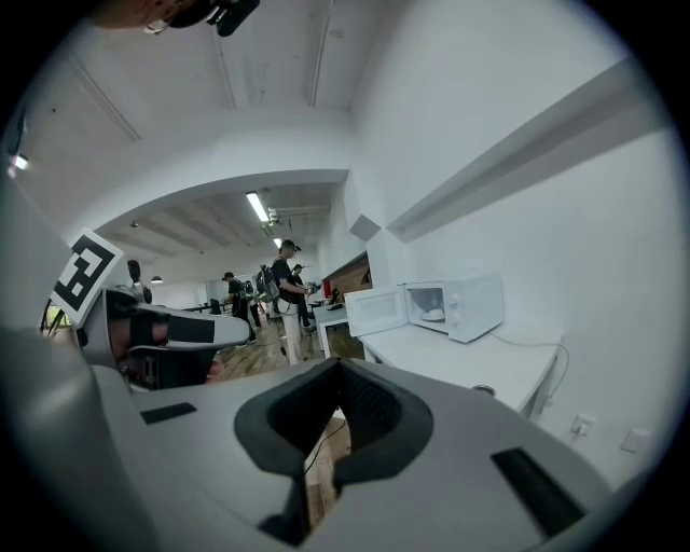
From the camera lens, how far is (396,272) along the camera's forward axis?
1319 millimetres

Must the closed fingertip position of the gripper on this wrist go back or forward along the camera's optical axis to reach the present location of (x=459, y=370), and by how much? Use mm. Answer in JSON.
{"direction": "forward", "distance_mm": 277}

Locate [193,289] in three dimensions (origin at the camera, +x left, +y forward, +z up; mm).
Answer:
(5218, 4410, -458)

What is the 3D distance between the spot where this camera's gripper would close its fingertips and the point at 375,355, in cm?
66.3

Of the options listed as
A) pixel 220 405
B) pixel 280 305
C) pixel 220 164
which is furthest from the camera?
pixel 280 305

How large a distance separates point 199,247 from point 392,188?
246.44 inches

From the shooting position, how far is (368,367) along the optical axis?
93 mm

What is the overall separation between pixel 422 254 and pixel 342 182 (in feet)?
4.048

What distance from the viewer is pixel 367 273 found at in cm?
190.0

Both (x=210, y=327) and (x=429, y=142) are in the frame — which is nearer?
(x=210, y=327)

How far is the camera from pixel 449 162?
0.616 m

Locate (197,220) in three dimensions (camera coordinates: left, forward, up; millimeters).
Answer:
(3721, 3170, 1410)

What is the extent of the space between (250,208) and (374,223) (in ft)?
11.289

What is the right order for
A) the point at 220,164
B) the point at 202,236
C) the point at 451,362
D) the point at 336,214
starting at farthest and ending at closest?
the point at 202,236 > the point at 336,214 > the point at 220,164 > the point at 451,362

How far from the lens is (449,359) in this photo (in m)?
0.458

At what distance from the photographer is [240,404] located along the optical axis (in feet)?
0.161

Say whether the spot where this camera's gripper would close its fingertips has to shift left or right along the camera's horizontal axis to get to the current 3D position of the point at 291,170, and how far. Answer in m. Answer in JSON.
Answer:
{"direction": "left", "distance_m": 0.494}

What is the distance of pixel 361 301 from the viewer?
89.8 cm

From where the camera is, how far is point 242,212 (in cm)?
348.3

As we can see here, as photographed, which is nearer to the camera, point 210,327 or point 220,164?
point 210,327

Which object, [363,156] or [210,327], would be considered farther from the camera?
[363,156]

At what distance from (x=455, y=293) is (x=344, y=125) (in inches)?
82.86

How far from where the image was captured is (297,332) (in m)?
2.194

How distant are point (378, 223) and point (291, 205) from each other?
3069 millimetres

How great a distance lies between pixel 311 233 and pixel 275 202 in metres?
2.013

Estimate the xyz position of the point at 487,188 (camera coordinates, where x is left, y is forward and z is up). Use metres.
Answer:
(-0.703, 0.593, 0.435)

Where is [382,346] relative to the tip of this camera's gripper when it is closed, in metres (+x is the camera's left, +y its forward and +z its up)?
(-0.176, 0.595, -0.269)
